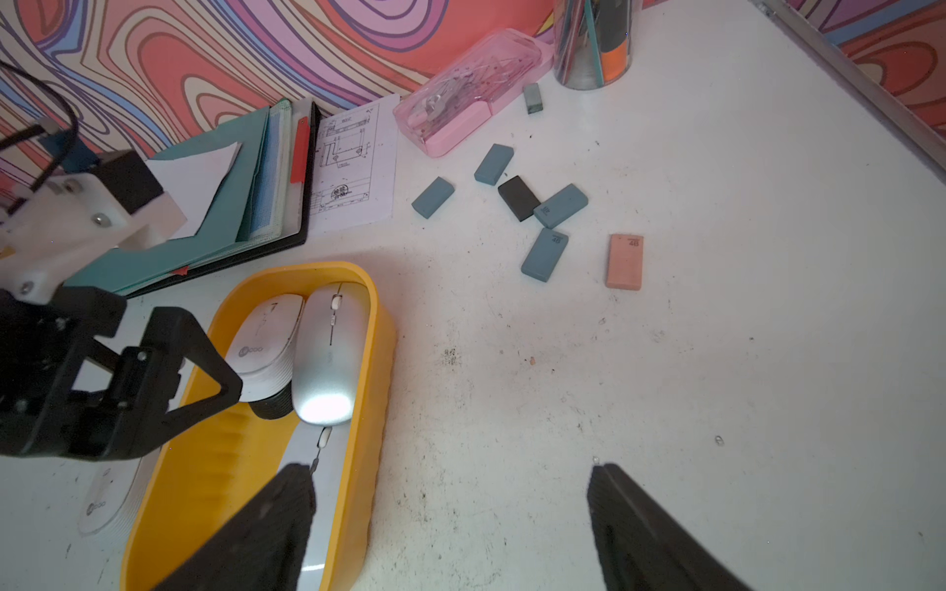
### Distance of the pink case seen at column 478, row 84 from the lens? Answer in m.
roughly 0.423 meters

### Distance of the grey mouse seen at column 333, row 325 from the lens? Answer in m.
roughly 0.269 meters

### What left-right and up-down translation of the end effector aligns it with the pink case, leaving depth alone? Answer in m.
right 0.022 meters; up 0.123 meters

### Is the grey mouse on the left or right of the gripper as seen in the photo?
left

